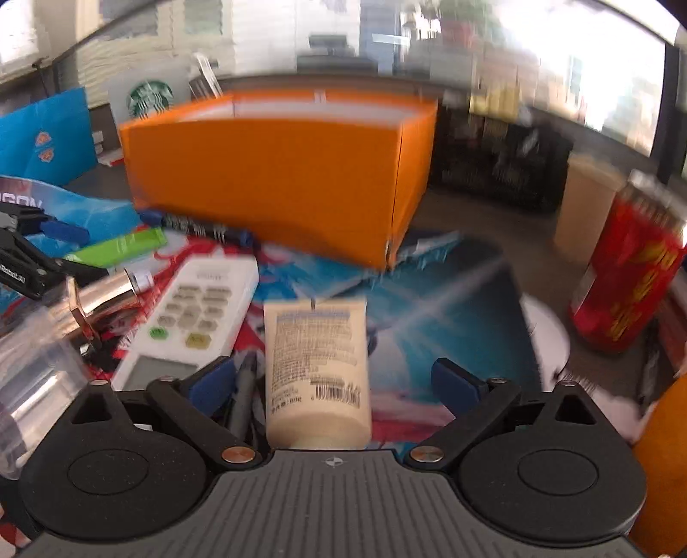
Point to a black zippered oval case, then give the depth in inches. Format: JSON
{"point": null, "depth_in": null}
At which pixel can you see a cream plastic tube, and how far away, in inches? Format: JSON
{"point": [316, 365], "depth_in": 5.1}
